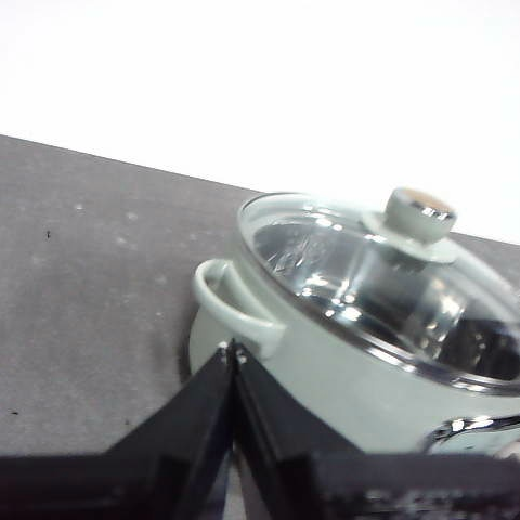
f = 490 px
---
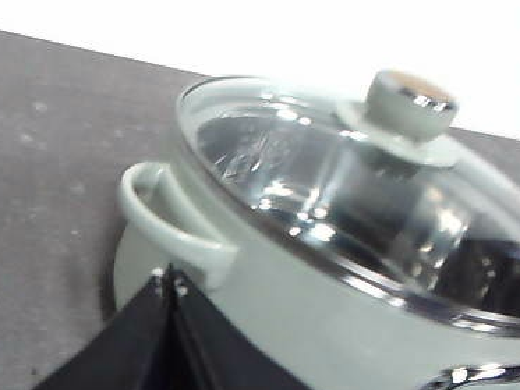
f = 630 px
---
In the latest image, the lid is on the right.
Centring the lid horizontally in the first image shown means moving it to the left.
